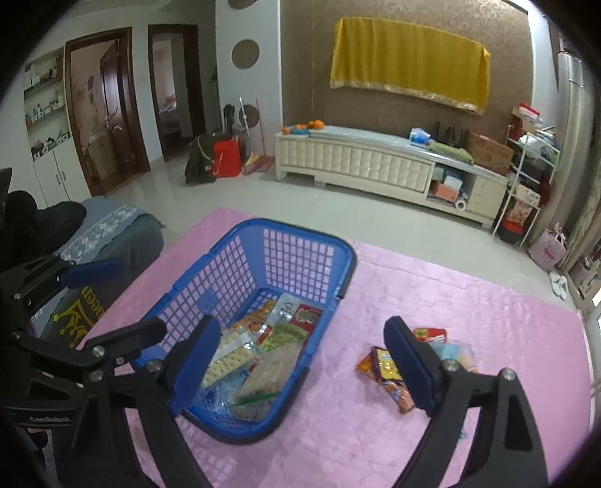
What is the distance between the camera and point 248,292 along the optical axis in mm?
357

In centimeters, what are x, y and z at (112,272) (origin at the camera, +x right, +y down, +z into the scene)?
(-16.1, 1.1, 14.7)

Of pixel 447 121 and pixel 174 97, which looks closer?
pixel 447 121

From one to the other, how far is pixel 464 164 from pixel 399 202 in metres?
0.50

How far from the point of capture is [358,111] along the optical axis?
4.363ft

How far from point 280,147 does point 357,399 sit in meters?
1.52

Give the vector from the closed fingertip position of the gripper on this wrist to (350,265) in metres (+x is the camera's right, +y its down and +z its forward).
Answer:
(0.050, -0.030, 0.118)

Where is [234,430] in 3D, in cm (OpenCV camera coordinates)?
(-4.6, 11.5, 11.9)

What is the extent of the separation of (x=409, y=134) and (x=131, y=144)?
2788mm

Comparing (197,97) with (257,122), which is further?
(197,97)

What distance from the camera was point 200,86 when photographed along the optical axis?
2.06m

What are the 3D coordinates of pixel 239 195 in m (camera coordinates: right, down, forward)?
(-0.419, -0.423, 1.467)

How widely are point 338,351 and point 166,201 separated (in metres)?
1.73

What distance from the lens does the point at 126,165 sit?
1.98m

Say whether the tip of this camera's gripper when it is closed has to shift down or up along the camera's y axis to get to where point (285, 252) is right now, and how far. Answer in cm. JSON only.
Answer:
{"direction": "up", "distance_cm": 4.5}

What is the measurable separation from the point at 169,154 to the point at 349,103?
2172 mm

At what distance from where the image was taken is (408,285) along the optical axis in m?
0.35

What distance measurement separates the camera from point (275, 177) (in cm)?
160.5

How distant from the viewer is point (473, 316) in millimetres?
301

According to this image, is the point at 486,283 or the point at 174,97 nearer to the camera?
the point at 486,283

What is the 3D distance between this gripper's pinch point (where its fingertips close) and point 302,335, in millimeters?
178

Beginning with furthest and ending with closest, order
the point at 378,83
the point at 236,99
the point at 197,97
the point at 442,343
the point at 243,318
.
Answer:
the point at 197,97 > the point at 236,99 > the point at 378,83 > the point at 243,318 > the point at 442,343

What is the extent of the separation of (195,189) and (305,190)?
33.36 inches

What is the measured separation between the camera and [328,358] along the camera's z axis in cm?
28.9

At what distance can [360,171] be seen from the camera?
1350 millimetres

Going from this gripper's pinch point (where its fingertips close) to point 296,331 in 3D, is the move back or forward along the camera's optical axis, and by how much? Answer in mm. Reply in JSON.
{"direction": "forward", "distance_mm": 170}

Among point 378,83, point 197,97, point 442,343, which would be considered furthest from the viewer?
point 197,97
